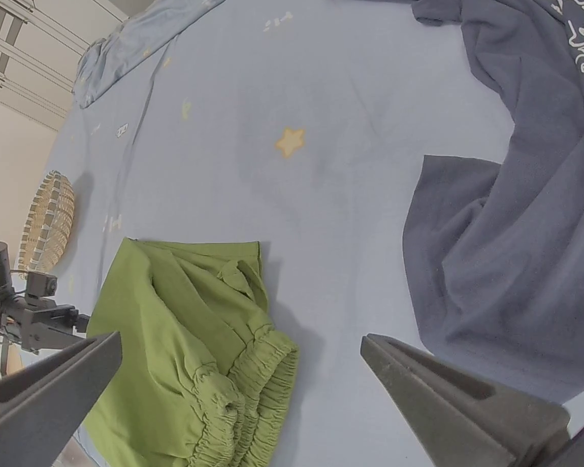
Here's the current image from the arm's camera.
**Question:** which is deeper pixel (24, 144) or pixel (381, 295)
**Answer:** Pixel (24, 144).

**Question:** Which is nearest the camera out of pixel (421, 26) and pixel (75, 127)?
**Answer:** Pixel (421, 26).

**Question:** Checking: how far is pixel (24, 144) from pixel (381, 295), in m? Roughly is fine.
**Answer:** 3.16 m.

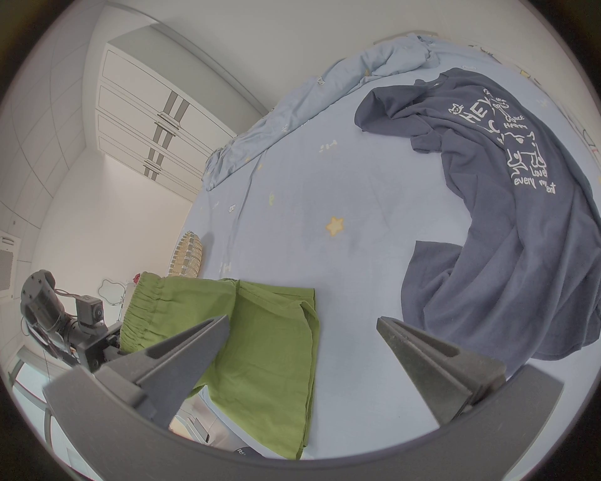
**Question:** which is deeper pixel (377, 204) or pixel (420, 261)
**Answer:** Pixel (377, 204).

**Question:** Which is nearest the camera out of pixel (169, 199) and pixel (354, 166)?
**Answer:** Pixel (354, 166).

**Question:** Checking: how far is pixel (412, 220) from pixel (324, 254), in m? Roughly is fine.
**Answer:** 0.14 m.

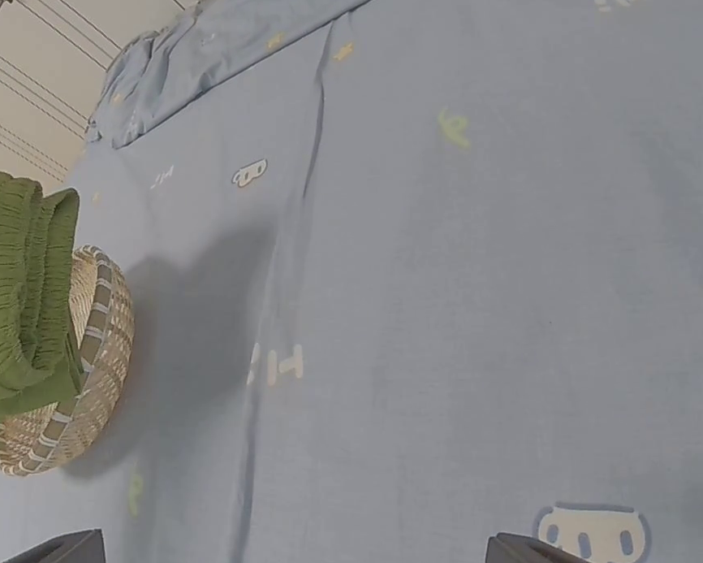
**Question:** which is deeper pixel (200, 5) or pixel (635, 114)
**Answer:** Pixel (200, 5).

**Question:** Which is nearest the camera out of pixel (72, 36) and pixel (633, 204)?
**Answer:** Pixel (633, 204).

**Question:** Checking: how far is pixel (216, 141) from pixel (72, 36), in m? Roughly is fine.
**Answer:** 1.09 m.

